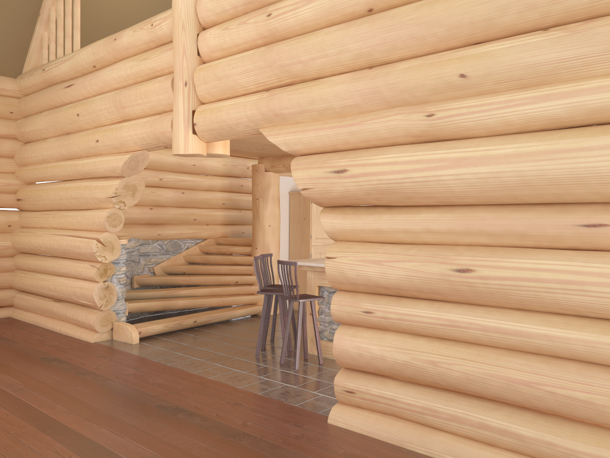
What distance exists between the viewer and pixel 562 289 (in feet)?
11.5

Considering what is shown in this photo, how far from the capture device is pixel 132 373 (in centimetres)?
625

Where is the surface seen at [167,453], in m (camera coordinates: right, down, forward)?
(-1.07, 1.74, 4.11)

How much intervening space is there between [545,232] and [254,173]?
23.5ft

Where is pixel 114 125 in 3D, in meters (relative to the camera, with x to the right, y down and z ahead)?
(-2.70, -1.47, 7.50)

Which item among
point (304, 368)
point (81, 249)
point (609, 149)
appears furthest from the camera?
point (81, 249)

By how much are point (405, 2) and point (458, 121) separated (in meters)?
1.26

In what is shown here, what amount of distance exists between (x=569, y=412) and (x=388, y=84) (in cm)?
281

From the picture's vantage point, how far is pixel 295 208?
35.3ft

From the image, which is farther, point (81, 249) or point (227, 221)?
point (227, 221)

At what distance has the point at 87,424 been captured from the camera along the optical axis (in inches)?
184

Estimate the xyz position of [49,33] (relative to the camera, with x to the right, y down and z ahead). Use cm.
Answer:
(-444, -340, 917)

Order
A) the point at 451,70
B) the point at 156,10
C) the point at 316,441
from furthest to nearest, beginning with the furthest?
the point at 156,10 → the point at 316,441 → the point at 451,70

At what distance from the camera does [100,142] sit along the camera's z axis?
763 centimetres

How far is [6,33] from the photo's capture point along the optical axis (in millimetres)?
9152

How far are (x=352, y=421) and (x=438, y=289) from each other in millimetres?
1438

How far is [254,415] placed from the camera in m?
4.92

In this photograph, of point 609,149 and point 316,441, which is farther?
point 316,441

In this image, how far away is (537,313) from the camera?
3.74 m

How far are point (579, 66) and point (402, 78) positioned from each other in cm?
132

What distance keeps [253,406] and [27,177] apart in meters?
6.80

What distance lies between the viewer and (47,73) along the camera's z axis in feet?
29.1

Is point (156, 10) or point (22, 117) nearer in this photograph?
point (22, 117)
